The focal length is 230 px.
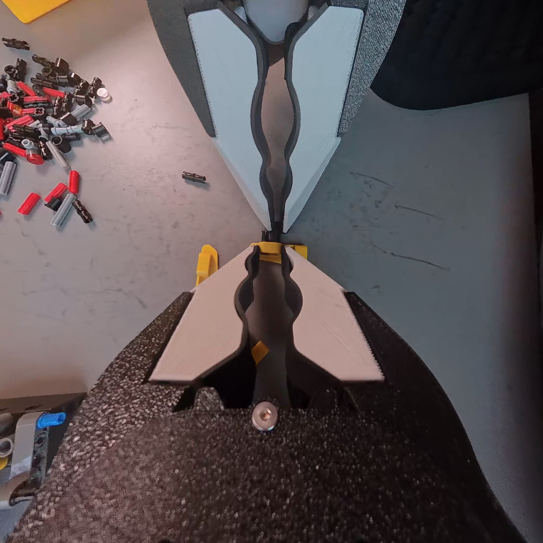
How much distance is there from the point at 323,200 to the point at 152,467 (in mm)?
164

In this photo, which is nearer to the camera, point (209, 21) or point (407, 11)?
point (209, 21)

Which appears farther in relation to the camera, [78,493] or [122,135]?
[122,135]

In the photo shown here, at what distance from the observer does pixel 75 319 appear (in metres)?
0.142

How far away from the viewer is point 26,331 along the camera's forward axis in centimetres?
13.9

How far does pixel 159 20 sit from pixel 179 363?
0.123 m

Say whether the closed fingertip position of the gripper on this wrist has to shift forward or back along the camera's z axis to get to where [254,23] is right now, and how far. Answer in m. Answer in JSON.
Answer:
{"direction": "back", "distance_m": 0.053}

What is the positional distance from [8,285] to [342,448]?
8.14 inches

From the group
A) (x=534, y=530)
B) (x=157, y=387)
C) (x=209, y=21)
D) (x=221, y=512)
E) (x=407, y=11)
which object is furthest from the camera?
(x=407, y=11)

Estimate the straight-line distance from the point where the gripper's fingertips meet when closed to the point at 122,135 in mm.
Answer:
141

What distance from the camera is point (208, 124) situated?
0.352 ft

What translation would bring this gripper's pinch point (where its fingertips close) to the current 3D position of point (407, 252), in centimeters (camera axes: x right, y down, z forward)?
(9.7, 0.1, 0.9)

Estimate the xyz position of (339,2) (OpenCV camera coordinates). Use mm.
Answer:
(24, -95, 80)

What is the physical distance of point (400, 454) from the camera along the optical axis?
1.82 inches

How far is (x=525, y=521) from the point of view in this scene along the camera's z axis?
132 mm

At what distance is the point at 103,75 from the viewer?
177 millimetres

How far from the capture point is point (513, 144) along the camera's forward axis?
0.183 meters

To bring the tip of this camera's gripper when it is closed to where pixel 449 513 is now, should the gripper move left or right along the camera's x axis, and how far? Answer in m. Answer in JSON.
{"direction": "right", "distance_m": 0.031}

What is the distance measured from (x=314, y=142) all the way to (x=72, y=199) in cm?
16.1

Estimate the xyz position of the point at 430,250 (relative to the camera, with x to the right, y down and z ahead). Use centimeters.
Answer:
(11.3, -1.5, 16.3)

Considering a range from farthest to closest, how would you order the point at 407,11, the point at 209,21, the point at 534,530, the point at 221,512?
the point at 407,11, the point at 534,530, the point at 209,21, the point at 221,512

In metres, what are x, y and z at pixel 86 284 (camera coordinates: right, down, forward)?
(-0.119, 0.008, 0.147)

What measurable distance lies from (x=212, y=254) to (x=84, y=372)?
0.103 metres

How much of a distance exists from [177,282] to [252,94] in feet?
0.368

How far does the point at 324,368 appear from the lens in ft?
0.219

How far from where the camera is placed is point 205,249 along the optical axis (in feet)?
0.505

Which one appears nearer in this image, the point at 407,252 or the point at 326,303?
the point at 326,303
